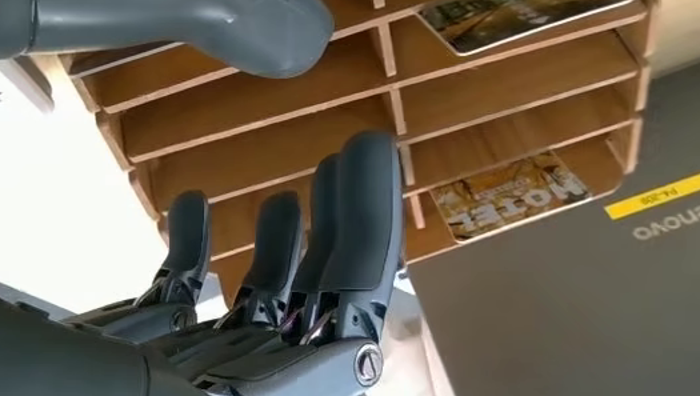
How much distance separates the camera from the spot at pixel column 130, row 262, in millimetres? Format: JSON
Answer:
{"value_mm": 476}
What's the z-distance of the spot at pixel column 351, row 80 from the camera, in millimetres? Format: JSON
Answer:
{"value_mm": 211}
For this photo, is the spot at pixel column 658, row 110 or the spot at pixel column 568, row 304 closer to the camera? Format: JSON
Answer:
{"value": "spot at pixel column 568, row 304"}
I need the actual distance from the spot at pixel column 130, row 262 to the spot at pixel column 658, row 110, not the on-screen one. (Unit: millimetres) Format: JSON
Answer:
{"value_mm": 434}
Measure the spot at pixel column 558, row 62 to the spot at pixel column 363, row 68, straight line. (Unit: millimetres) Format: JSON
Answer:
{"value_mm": 82}
